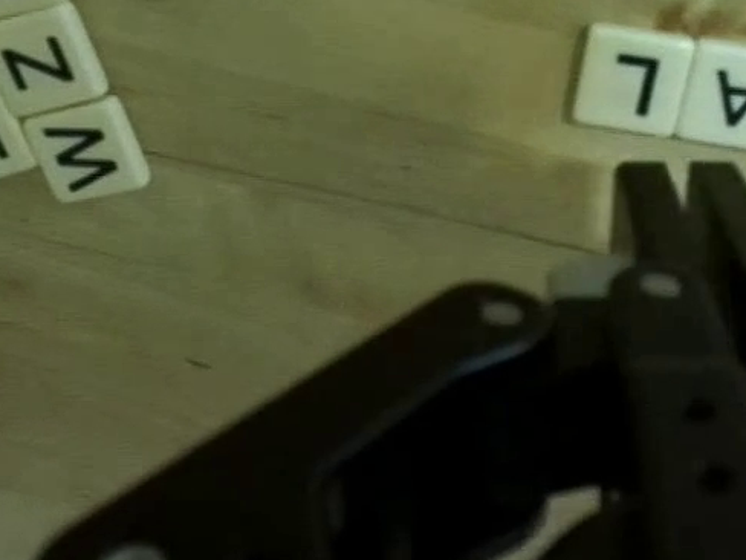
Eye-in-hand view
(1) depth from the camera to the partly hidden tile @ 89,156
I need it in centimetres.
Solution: 21.1 cm
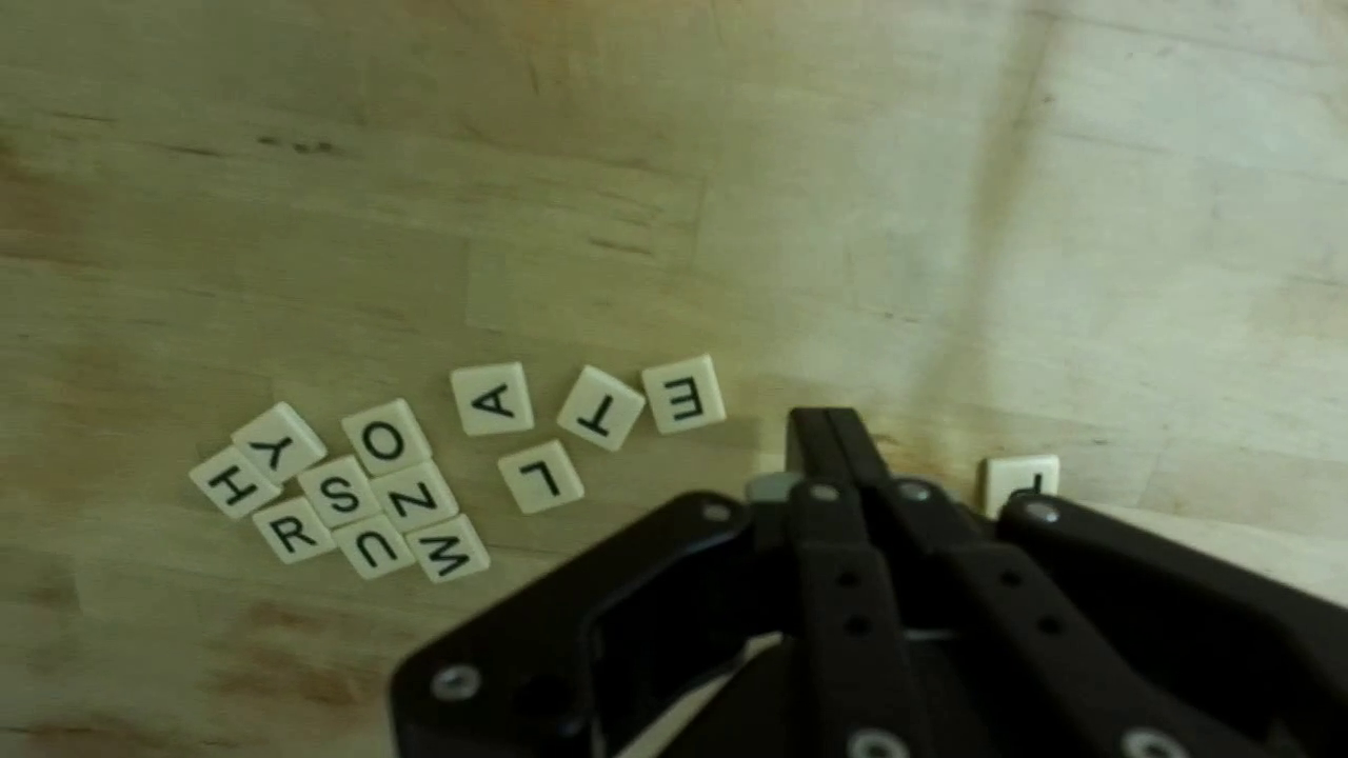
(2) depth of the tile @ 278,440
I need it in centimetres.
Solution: 20.9 cm
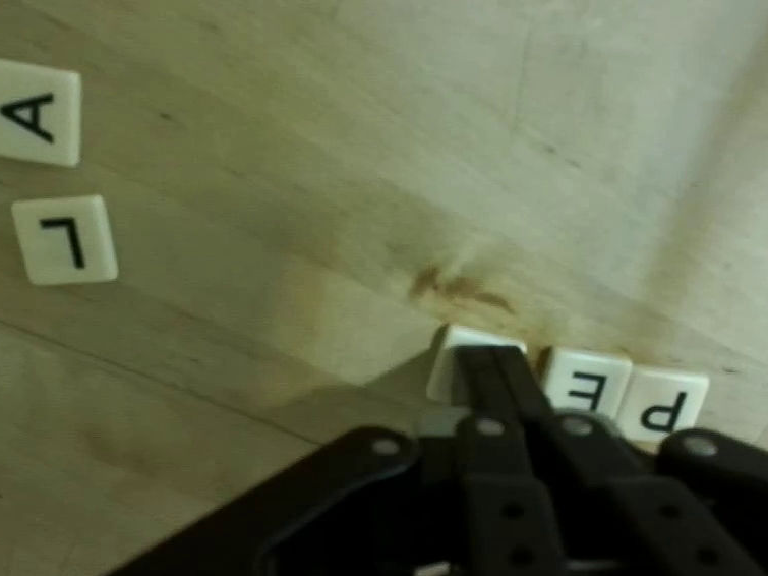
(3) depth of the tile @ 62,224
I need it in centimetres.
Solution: 15.8 cm
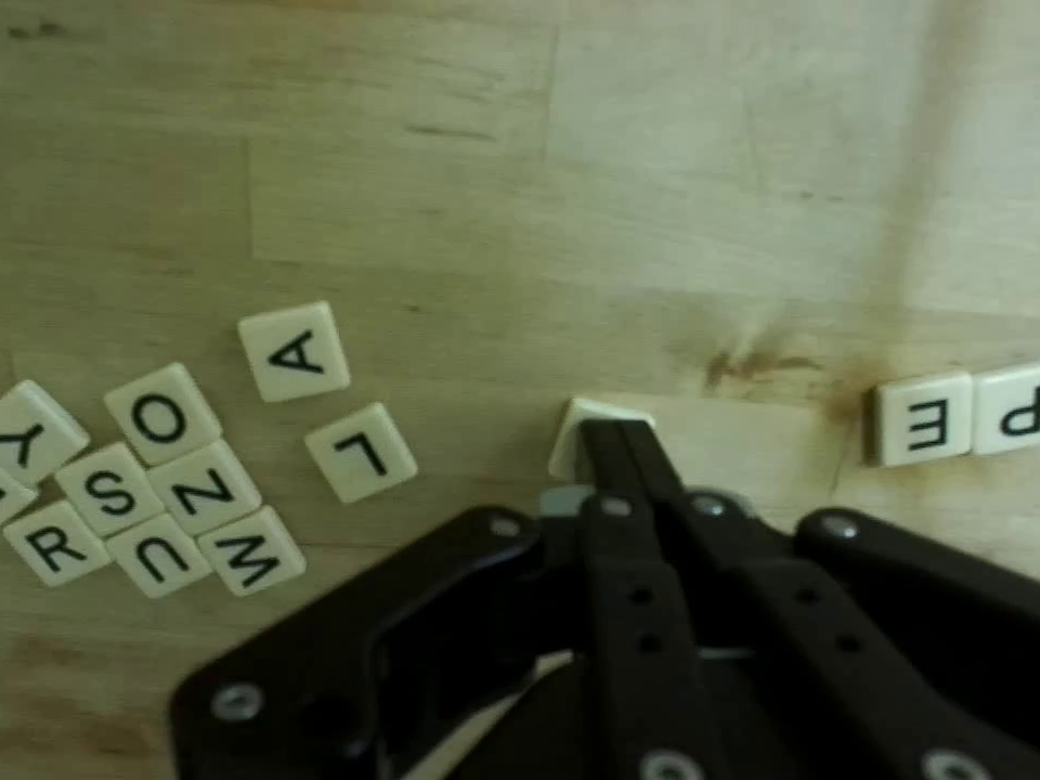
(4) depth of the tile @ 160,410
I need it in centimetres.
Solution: 16.7 cm
